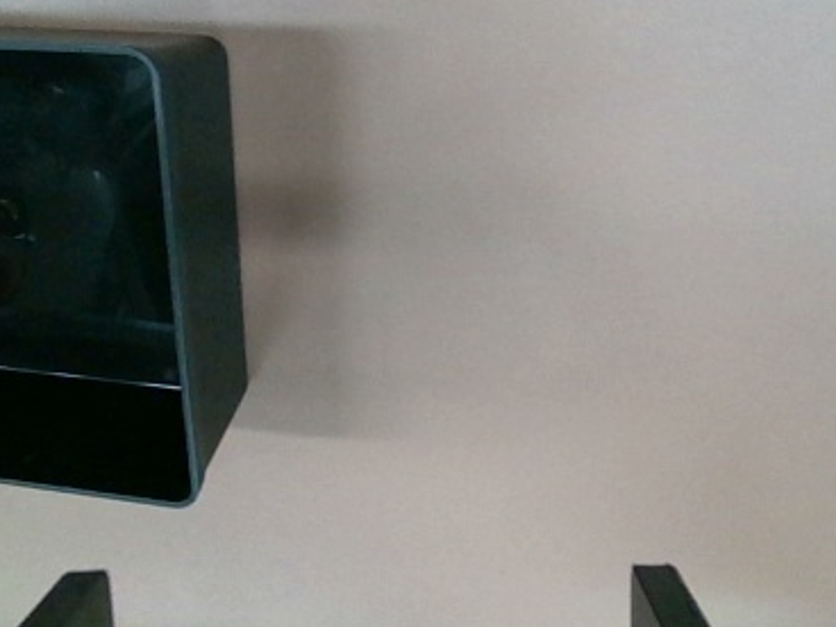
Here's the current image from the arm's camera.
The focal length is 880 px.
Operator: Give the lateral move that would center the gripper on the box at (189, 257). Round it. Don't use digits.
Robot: Left by ten centimetres.
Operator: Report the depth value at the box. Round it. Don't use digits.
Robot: Forty-two centimetres.
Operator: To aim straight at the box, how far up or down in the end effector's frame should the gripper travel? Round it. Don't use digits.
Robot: Up by three centimetres.
